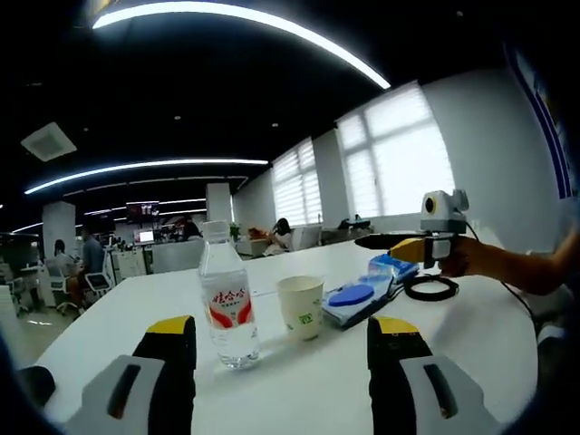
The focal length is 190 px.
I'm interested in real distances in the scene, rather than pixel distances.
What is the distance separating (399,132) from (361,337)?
2815 millimetres

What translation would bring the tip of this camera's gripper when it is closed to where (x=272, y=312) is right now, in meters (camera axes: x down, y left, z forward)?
(0.117, 0.028, 0.234)

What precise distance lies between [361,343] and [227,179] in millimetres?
6058

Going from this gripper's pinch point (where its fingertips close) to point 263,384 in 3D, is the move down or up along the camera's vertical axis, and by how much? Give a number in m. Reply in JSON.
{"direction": "down", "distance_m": 0.118}

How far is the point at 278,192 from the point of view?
197.33 inches

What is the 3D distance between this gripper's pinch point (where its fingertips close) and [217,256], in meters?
0.096

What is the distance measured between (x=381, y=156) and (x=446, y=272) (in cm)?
276.8

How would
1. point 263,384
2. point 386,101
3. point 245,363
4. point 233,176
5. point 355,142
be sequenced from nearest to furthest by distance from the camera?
point 263,384 < point 245,363 < point 386,101 < point 355,142 < point 233,176

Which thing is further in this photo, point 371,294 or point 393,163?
point 393,163

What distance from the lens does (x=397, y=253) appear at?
0.179m

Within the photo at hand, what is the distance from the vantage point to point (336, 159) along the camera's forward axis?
10.431ft

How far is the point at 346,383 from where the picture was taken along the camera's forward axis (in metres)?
0.142

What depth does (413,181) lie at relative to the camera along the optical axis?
2074 mm

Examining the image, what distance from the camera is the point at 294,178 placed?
4327mm

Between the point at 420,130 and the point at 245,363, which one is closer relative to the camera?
the point at 245,363

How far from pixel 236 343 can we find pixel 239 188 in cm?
617.6

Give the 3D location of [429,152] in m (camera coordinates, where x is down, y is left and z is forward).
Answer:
(-0.954, -1.788, 1.797)

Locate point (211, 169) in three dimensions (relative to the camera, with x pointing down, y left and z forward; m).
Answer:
(-1.636, 2.092, 4.851)

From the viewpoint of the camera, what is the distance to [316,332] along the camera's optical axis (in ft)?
0.815

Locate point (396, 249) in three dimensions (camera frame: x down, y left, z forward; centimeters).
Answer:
(2.2, -11.5, 17.9)

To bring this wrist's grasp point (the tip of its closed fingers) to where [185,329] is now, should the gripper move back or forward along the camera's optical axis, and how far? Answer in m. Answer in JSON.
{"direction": "back", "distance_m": 0.044}

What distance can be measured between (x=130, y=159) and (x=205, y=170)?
7.142 ft

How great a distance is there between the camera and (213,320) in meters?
0.175

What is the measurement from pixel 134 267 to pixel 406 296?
495.4 cm

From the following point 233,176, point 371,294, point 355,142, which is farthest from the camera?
point 233,176

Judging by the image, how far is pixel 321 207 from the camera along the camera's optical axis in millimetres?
3684

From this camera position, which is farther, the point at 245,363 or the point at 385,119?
the point at 385,119
